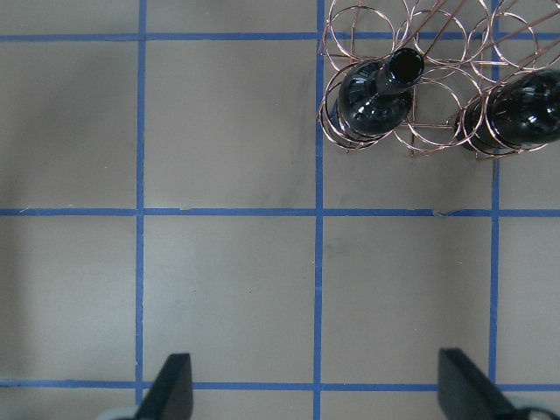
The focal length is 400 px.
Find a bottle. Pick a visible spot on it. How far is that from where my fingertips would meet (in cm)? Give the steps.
Where the fingertips would meet: at (312, 359), depth: about 16.0 cm
Bottle: at (523, 107), depth: about 38.7 cm
Ahead = object depth - fingertip depth = 38.7 - 16.0 = 22.7 cm
Right of the fingertips: about 21.8 cm
Down from the fingertips: about -15.6 cm
Distance = sqrt(ahead^2 + right^2 + down^2) = sqrt(22.7^2 + 21.8^2 + (-15.6)^2) = 35.1 cm
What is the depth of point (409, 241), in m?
0.548
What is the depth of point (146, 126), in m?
0.550
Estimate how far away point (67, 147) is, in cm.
55.1
